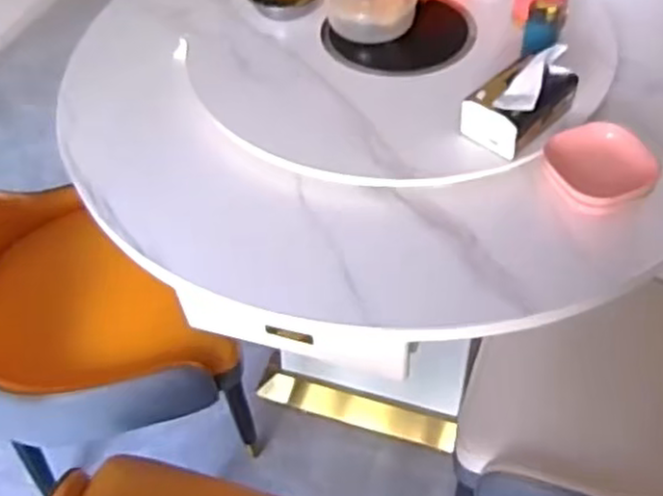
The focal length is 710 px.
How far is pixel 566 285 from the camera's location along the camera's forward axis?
0.920 m

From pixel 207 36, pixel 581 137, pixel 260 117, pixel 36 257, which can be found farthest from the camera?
pixel 36 257

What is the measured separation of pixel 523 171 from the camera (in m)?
1.030

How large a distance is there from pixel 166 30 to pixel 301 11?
254mm

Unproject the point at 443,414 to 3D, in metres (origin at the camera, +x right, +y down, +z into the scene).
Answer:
(0.229, 0.339, 1.466)

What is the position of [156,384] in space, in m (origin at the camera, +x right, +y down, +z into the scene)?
(-0.317, 0.247, 1.322)

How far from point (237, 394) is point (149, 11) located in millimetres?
793

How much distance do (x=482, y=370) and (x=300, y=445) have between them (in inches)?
25.06

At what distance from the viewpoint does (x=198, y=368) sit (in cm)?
133.3

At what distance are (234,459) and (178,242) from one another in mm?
823

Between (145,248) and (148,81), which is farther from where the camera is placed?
(148,81)

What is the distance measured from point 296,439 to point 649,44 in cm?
117.0

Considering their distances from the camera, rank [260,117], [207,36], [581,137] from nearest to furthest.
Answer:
1. [581,137]
2. [260,117]
3. [207,36]

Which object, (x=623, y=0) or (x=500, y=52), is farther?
(x=623, y=0)

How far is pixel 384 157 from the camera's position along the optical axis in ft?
3.557

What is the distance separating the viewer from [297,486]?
1.657m

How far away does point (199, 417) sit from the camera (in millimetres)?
1752

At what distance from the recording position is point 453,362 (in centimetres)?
148.6

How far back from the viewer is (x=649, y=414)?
1228 millimetres

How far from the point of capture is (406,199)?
1.030 m

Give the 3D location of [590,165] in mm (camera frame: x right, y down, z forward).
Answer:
(359, -115, 976)

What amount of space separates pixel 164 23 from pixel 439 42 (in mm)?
517

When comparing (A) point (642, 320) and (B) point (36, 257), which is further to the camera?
(B) point (36, 257)
